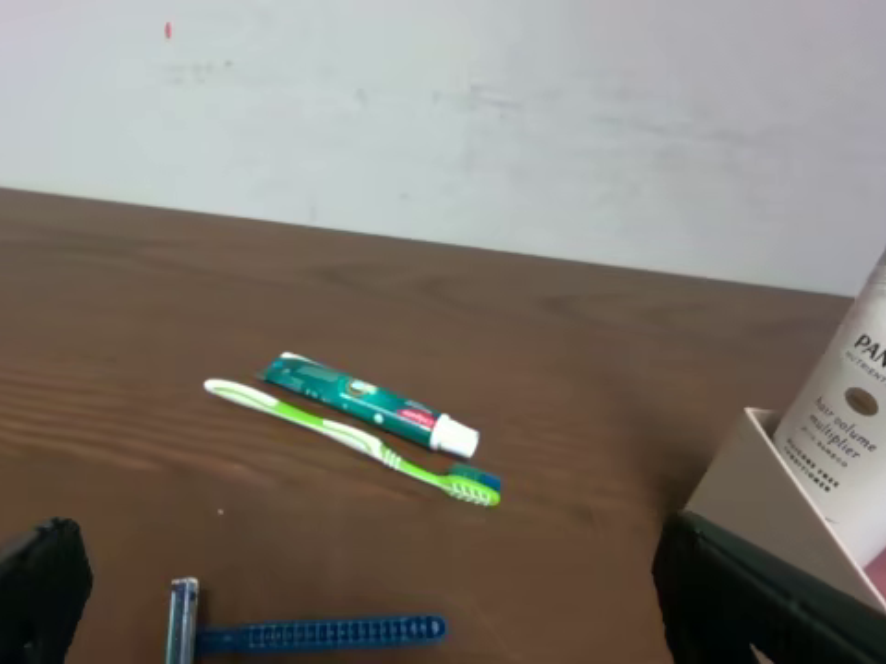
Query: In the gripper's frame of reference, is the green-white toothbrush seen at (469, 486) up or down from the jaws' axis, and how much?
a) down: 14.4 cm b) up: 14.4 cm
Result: a
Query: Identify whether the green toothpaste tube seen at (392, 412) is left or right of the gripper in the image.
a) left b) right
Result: b
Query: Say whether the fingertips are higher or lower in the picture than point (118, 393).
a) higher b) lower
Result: b
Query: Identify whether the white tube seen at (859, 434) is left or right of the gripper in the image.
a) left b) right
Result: b
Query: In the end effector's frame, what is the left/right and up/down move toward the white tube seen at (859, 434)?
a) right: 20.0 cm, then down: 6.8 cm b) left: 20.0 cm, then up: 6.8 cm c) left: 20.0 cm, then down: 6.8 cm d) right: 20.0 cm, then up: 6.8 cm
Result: a
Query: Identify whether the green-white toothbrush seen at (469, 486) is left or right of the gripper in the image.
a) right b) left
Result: a
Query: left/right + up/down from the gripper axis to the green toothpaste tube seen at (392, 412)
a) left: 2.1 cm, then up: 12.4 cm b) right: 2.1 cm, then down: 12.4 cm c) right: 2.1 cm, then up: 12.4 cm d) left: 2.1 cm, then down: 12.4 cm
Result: b
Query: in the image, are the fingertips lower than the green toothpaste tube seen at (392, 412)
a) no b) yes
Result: b
